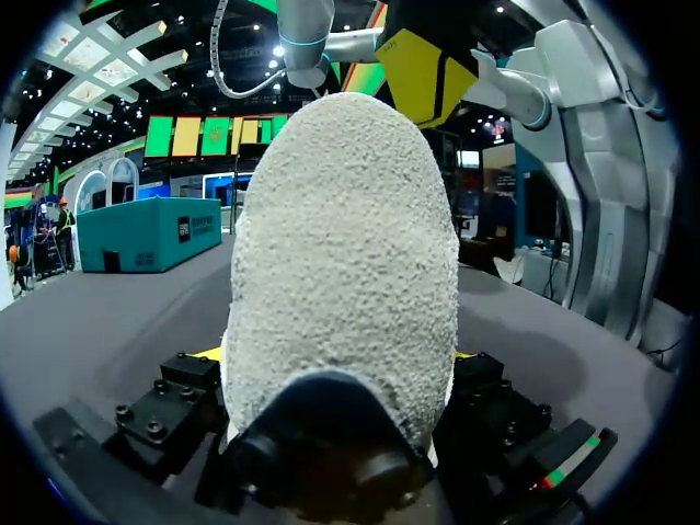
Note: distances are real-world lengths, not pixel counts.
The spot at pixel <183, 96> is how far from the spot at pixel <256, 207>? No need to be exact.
641 cm
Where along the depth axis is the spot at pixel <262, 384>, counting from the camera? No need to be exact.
5 cm
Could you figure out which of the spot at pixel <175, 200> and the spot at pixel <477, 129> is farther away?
The spot at pixel <477, 129>
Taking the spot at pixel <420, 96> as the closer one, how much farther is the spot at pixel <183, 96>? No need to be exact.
325 cm
